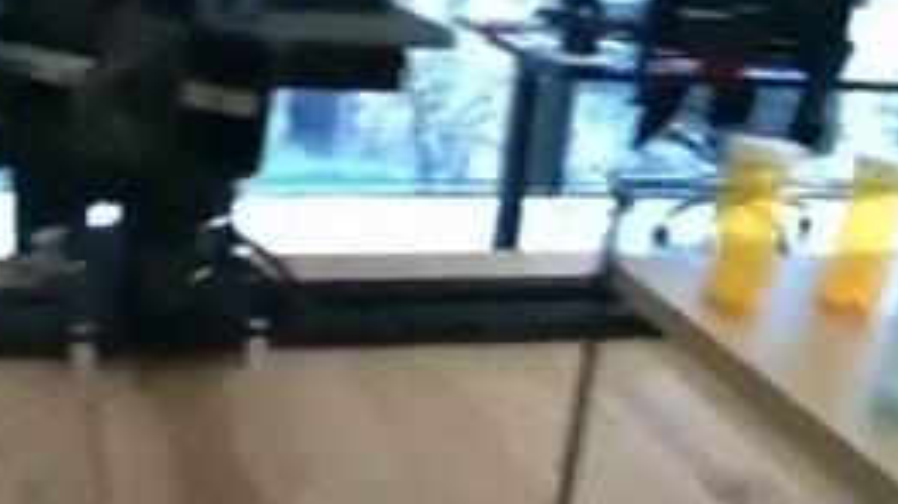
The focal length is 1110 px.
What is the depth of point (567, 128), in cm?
348.5
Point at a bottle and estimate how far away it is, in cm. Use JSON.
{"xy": [889, 173], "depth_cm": 40.5}
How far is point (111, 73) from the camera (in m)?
0.472
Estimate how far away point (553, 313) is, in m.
0.783
